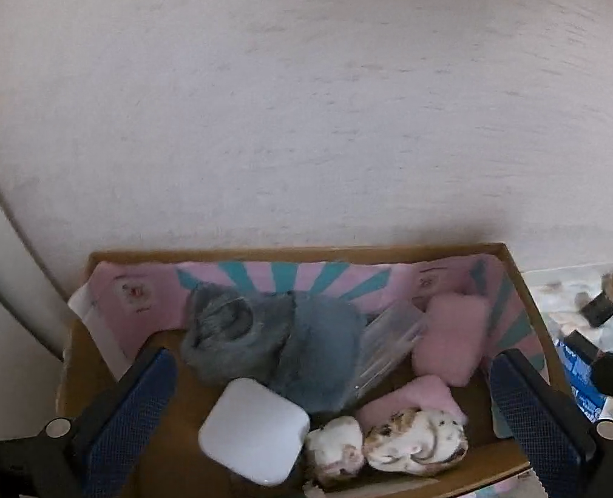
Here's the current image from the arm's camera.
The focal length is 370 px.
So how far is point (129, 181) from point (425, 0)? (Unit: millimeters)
Around 189 mm, point to point.

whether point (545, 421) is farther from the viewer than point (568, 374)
No

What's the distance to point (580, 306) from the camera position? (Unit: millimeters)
About 364 mm.

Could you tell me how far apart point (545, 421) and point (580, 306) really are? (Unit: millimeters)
~409 mm

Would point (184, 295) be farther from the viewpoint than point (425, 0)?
Yes

